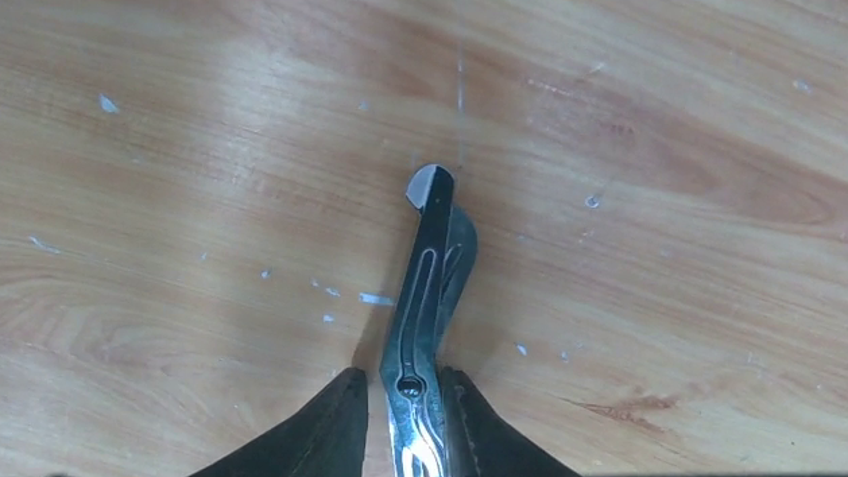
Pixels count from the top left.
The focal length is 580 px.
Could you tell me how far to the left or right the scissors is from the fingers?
0.4 in right
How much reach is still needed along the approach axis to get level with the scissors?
around 0.4 in
